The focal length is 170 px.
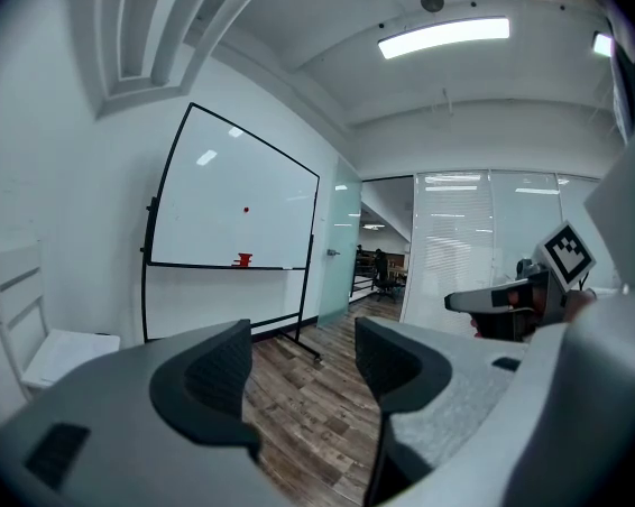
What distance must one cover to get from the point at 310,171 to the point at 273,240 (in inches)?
29.11

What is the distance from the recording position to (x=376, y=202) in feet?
11.739

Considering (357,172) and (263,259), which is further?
(357,172)

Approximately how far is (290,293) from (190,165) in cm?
153.2

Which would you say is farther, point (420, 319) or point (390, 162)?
point (390, 162)

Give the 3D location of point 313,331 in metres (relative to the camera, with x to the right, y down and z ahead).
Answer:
(-0.042, 0.986, 2.054)

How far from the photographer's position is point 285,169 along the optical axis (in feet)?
3.939

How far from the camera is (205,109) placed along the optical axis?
2.129ft

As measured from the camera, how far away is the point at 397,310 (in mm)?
3378

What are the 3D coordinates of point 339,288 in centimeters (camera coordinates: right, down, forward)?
(33.1, 53.6, 254.4)

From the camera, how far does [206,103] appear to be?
859 mm

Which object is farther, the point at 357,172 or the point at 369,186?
the point at 369,186

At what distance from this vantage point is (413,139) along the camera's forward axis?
2.291 m

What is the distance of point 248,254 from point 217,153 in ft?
2.156

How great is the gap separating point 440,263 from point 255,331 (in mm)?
2460

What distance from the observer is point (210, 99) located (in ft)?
2.839

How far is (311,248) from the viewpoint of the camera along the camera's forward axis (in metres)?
1.576
